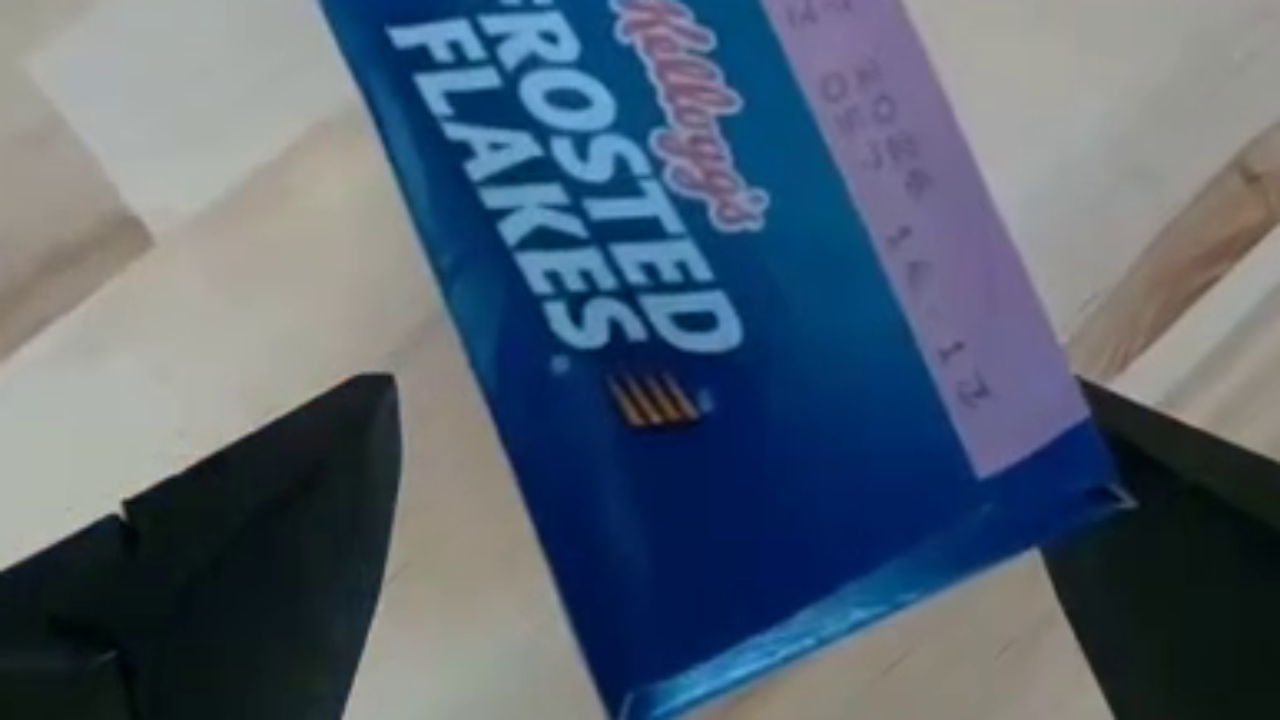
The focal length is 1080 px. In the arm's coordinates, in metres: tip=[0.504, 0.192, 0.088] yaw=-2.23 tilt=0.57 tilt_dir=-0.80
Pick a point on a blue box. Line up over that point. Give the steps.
Blue box: at (790, 416)
Spot straight below the gripper: (723, 412)
Error right in the image ≈ -0.002 m
Error up in the image ≈ -0.001 m
Image right, in the arm's axes = (cos(yaw), sin(yaw)) = (cos(-2.23), sin(-2.23)) = (-0.612, -0.790)
Image up, in the arm's axes = (-sin(yaw), cos(yaw)) = (0.790, -0.612)
Move = error right * image right + error up * image up = -0.002 * (-0.612, -0.790) + (-0.001) * (0.790, -0.612) = (0.000, 0.002) m
Target = tip + move = (0.504, 0.192) + (0.000, 0.002) = (0.504, 0.194) m
Length of the move = sqrt(0.000^2 + 0.002^2) = 0.002 m
Lined up before moving (within 0.02 m)? 0.002 < 0.02, so yes
